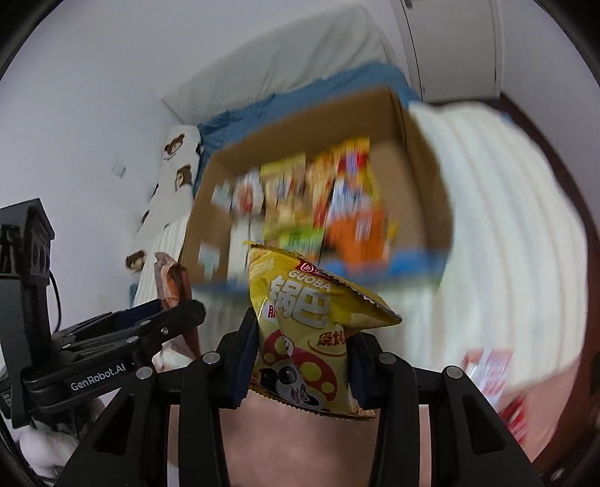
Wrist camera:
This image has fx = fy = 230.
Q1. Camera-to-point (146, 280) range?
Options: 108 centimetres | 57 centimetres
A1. 57 centimetres

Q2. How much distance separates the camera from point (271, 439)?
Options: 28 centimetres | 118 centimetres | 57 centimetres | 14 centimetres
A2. 28 centimetres

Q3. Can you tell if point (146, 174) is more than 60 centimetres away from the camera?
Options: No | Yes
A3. Yes

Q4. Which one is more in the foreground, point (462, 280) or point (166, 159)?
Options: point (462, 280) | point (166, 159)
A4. point (462, 280)

